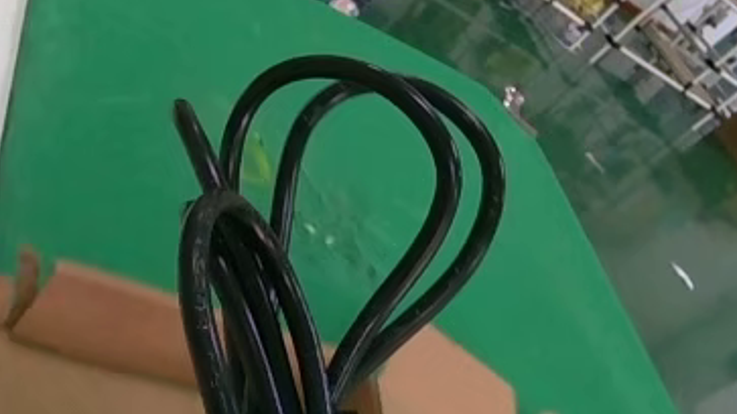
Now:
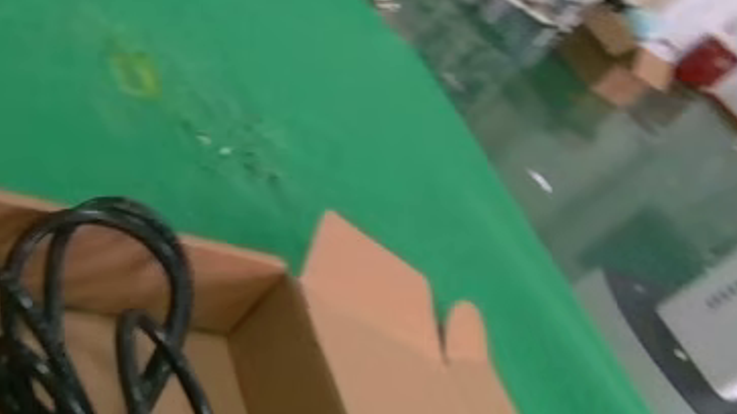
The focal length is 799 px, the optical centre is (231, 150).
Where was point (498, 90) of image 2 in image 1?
[646, 173]
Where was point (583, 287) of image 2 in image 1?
[719, 400]
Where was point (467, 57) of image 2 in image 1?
[614, 136]
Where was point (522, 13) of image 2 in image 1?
[680, 94]
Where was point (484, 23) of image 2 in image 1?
[636, 102]
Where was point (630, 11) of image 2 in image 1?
out of view
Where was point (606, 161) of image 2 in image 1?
out of view
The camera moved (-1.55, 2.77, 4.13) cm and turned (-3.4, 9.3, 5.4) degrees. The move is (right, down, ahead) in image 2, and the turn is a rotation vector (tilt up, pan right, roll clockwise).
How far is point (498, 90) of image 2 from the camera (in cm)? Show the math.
In image 1: (646, 173)
Lens distortion: small
Without the rotation = (646, 173) rotated by (3.4, -9.3, -5.4) degrees = (492, 95)
Parallax in x = 492 − 498 = -6 px, too small to triangulate
Estimated depth ≈ 390.2 cm
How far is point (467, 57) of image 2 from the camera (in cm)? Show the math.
In image 1: (614, 136)
Lens distortion: small
Without the rotation = (614, 136) rotated by (3.4, -9.3, -5.4) degrees = (461, 63)
Parallax in x = 461 − 467 = -6 px, too small to triangulate
Estimated depth ≈ 399.9 cm
